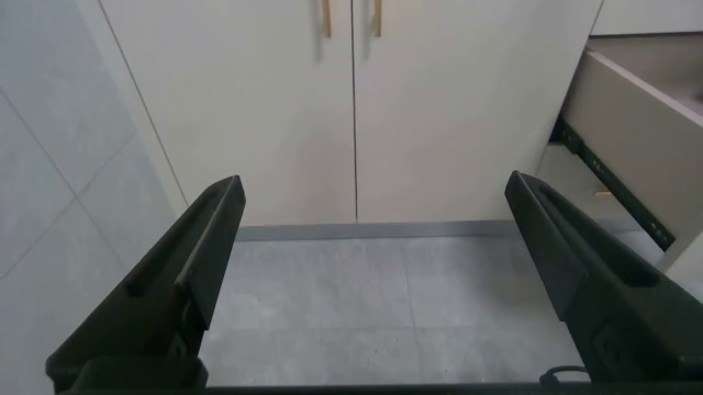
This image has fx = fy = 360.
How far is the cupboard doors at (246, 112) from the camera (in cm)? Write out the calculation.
Real size ≈ 39.3 cm
Edges: (148, 112), (353, 112)
Size in pixels = 353 - 148 = 205 px
Depth = focal length * real size / size in pixels = 360 * 39.3 / 205 = 69.0 cm
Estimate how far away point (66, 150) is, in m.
0.52
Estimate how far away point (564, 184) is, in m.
0.84
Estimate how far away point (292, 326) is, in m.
0.83
